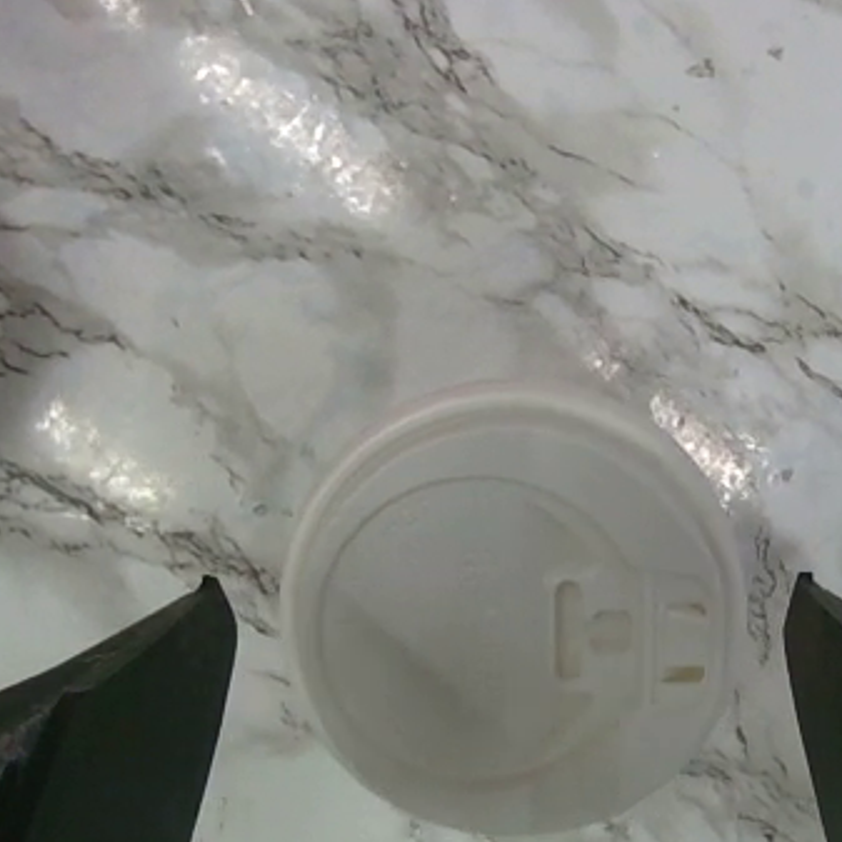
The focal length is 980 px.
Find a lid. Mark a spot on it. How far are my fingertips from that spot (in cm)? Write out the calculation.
Where the fingertips would meet: pixel (506, 612), depth ≈ 14.9 cm
Lid: pixel (515, 613), depth ≈ 18.0 cm
Ahead = object depth - fingertip depth = 18.0 - 14.9 = 3.1 cm
Right of the fingertips ≈ 0.0 cm
Down from the fingertips ≈ 0.4 cm
Straight-line distance = √(ahead² + right² + down²) = √(3.1² + 0.0² + 0.4²) = 3.1 cm
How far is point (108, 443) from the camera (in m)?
0.290
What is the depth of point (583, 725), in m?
0.182
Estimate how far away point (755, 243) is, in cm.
28.3
